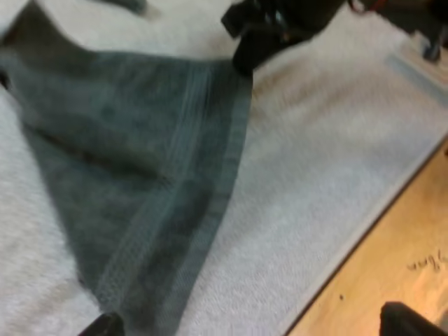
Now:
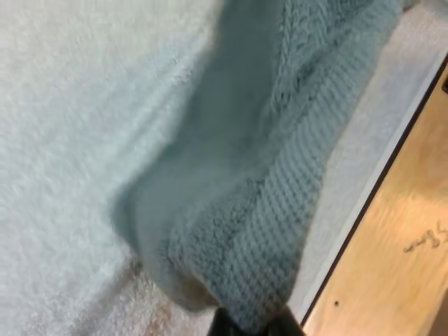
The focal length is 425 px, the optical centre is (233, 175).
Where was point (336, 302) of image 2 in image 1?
[341, 296]
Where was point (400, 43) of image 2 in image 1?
[406, 114]
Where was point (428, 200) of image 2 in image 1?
[429, 231]
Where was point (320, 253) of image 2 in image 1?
[329, 251]
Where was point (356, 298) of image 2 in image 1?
[361, 297]
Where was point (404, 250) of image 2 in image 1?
[408, 267]
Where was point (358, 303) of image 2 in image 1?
[362, 302]
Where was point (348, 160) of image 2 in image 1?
[359, 185]
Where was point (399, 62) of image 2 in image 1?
[405, 126]
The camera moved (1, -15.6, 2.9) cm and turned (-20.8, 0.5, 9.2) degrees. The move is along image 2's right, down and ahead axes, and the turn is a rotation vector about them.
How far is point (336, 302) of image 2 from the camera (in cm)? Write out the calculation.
Same point in image 1: (341, 296)
Lens distortion: small
Corrected for the turn = (341, 296) rotated by (20.8, -0.5, -9.2) degrees = (339, 121)
Disparity in y = 121 - 302 = -181 px
Pixels from centre = 121 - 175 = -54 px
Depth = (focal length * move down - pixels from centre * move ahead) / disparity = (425 * (-15.6) - (-54) * 2.9) / (-181) = (-6630 - (-156.6)) / (-181) = -6473.4 / (-181) = 35.8 cm
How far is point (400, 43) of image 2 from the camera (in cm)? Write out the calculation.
Same point in image 1: (406, 114)
Lens distortion: small
Corrected for the turn = (406, 114) rotated by (20.8, -0.5, -9.2) degrees = (399, -92)
Disparity in y = -92 - 43 = -135 px
Pixels from centre = -92 - 175 = -267 px
Depth = (focal length * move down - pixels from centre * move ahead) / disparity = (425 * (-15.6) - (-267) * 2.9) / (-135) = (-6630 - (-774.3)) / (-135) = -5855.7 / (-135) = 43.4 cm
